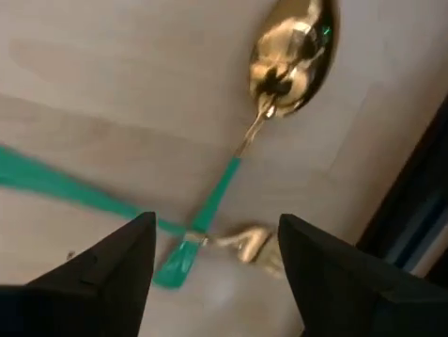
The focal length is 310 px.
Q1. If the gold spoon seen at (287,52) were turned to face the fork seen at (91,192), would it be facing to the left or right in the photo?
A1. left

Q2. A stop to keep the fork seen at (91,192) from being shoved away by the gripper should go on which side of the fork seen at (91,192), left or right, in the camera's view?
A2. left

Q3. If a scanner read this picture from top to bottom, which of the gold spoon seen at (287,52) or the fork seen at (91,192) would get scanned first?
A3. the gold spoon

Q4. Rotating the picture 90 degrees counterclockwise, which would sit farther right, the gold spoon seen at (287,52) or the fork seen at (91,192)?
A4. the fork

